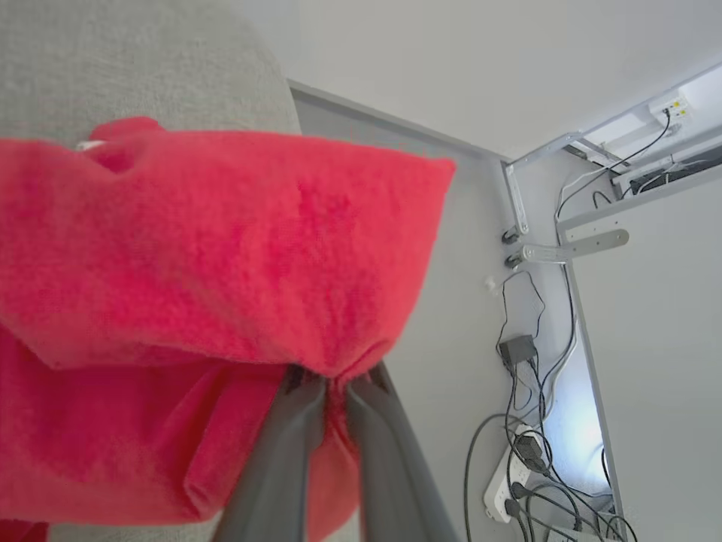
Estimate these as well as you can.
[INFO] camera proximity the surface at <37, 19> vs the surface at <534, 340>: the surface at <37, 19>
[INFO] camera proximity the surface at <21, 119> vs the surface at <488, 169>: the surface at <21, 119>
[INFO] sensor-to-surface at <510, 309> distance: 44.6 in
[INFO] camera depth of the surface at <580, 226>: 47.3 in
[INFO] spatial distance the surface at <21, 119> to the surface at <590, 227>: 52.7 in
[INFO] viewer distance to the surface at <590, 227>: 46.7 in
[INFO] the surface at <580, 226> to the surface at <510, 309> dist: 14.0 in
[INFO] distance between the surface at <534, 340> and the surface at <488, 169>: 21.4 in
